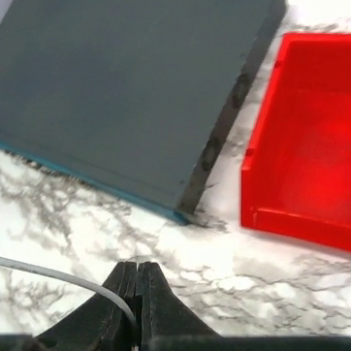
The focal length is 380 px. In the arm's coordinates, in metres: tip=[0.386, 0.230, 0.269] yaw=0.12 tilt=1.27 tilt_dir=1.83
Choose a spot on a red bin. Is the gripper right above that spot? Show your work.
Red bin: pixel (337, 132)
Spot straight below the gripper: (256, 327)
Offset right in the picture ~ 0.101 m
Offset up in the picture ~ 0.183 m
Picture right, in the arm's axes = (cos(yaw), sin(yaw)) = (cos(0.12), sin(0.12)) = (0.993, 0.120)
Picture up, in the arm's axes = (-sin(yaw), cos(yaw)) = (-0.120, 0.993)
Move = offset right * picture right + offset up * picture up = 0.101 * (0.993, 0.120) + 0.183 * (-0.120, 0.993) = (0.078, 0.194) m
New position = tip + move = (0.386, 0.230) + (0.078, 0.194) = (0.464, 0.424) m
Length of the move = sqrt(0.078**2 + 0.194**2) = 0.209 m
Lined up (within 0.02 m)? 0.209 >= 0.02, so no
